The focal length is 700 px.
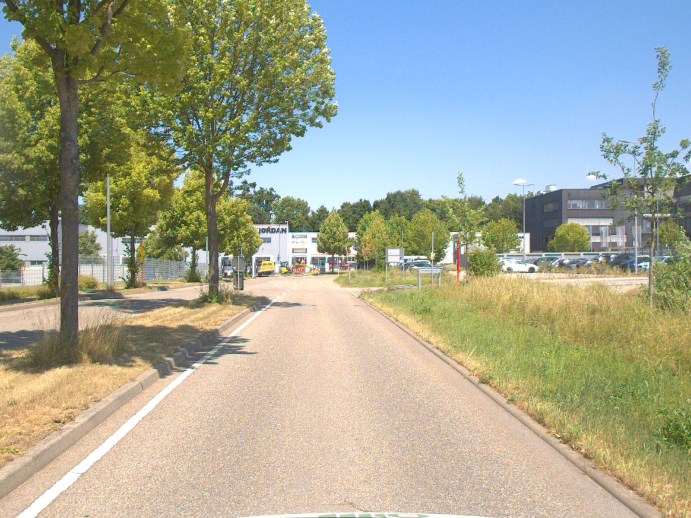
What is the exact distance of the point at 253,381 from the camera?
886 centimetres

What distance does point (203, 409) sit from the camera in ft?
23.2

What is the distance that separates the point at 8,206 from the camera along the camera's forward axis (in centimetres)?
2459

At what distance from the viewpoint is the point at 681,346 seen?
8521 mm

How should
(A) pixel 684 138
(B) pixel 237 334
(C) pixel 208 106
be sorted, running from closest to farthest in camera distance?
(A) pixel 684 138
(B) pixel 237 334
(C) pixel 208 106

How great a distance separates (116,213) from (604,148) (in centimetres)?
2588

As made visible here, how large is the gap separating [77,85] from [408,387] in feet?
18.2

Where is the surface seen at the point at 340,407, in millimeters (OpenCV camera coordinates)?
(-55, 1475, 7290)

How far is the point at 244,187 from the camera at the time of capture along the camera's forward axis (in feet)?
76.4

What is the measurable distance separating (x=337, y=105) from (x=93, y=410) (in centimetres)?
1787

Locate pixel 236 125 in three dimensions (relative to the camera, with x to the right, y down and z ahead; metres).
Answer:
(-3.09, -3.63, 19.80)

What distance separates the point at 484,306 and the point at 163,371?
11.4 m

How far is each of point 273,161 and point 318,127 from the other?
2.20m

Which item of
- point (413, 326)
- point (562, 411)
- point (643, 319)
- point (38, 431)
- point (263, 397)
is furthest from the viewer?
point (413, 326)

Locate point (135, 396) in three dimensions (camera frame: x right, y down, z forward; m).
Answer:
(-2.25, 1.41, 7.47)

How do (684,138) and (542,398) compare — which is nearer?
(542,398)

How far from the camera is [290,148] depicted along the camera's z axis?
2363 centimetres

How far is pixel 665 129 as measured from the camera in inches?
498

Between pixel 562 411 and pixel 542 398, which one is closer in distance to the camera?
pixel 562 411

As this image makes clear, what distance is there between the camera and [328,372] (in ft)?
31.3

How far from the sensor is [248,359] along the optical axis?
10761 mm

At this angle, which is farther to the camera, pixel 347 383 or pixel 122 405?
pixel 347 383

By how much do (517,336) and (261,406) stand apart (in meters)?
6.48
